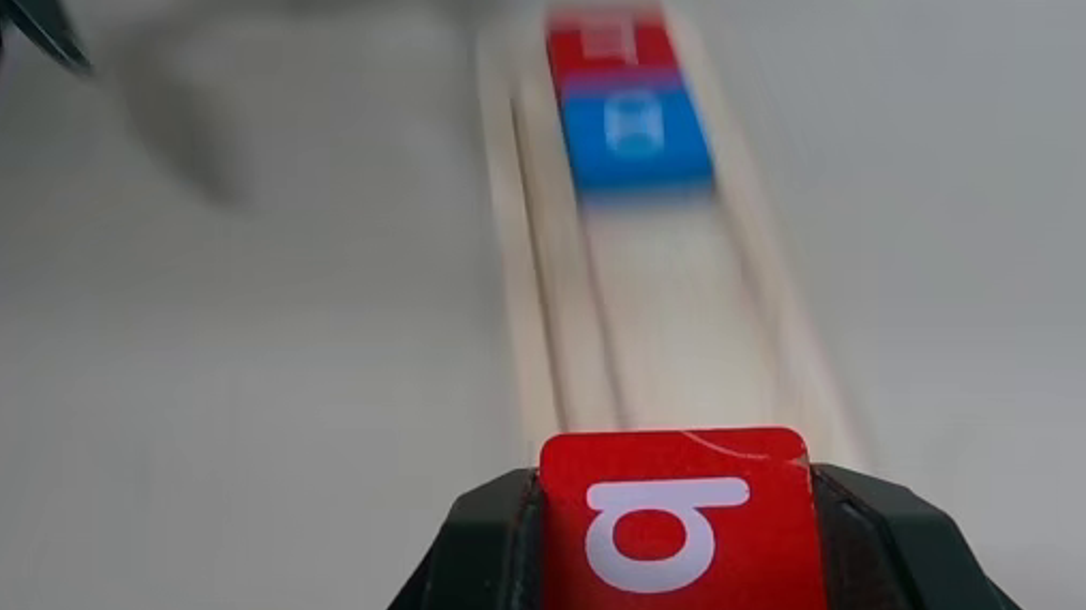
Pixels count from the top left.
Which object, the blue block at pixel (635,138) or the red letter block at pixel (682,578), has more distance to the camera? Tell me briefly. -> The blue block is more distant.
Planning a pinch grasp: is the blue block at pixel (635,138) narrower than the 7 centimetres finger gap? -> Yes
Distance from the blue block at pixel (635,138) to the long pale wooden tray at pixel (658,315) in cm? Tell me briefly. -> I get 5.0 centimetres.
